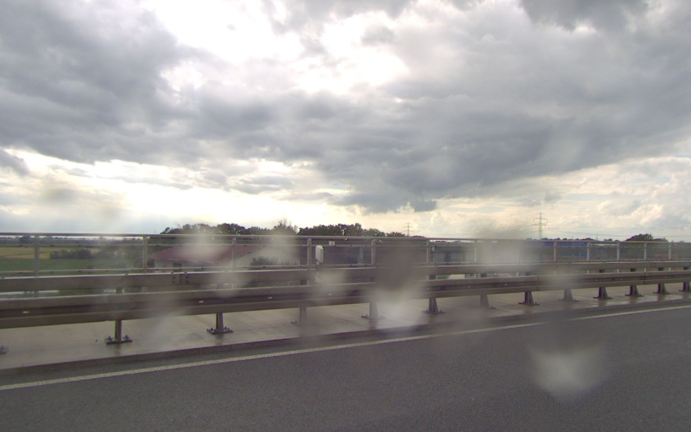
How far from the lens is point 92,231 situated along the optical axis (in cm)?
874

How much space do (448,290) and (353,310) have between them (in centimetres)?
186

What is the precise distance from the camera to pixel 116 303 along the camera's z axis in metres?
5.80

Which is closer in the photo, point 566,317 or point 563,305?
point 566,317

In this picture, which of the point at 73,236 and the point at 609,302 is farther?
the point at 609,302

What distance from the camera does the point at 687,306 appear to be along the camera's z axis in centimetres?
1020

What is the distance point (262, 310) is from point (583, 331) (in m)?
5.14

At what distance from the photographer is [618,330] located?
7.63m

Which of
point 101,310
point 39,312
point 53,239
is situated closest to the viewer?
point 39,312

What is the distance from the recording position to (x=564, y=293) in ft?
36.2

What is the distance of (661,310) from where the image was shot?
382 inches

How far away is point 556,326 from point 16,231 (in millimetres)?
9101

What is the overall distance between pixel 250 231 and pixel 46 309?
5181 millimetres

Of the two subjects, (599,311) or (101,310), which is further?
(599,311)

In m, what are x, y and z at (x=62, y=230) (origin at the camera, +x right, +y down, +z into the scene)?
(-5.09, 0.25, 8.48)

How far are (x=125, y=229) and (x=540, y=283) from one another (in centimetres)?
829

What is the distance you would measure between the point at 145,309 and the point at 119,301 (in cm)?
30

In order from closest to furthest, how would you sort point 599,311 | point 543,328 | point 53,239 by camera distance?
point 543,328, point 53,239, point 599,311

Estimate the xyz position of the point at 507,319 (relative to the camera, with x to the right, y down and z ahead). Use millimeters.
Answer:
(2766, 1704, 8349)

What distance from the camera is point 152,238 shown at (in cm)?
925

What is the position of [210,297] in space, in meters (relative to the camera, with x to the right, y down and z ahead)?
(-1.83, 1.06, 6.44)

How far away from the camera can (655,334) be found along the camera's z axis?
731cm

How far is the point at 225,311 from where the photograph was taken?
7.94m
